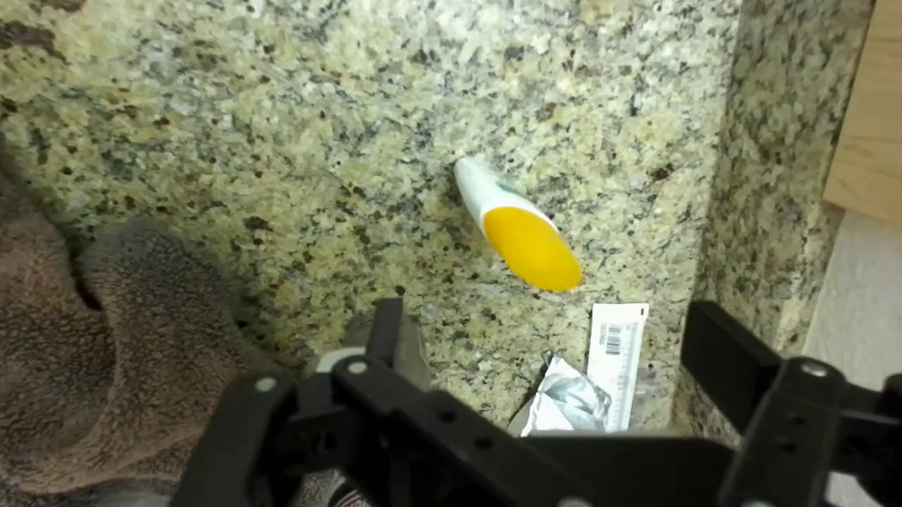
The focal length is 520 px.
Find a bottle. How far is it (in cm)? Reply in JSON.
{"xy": [518, 229], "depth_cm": 20.0}
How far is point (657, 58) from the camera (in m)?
0.278
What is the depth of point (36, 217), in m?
0.250
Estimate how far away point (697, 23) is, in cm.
27.2
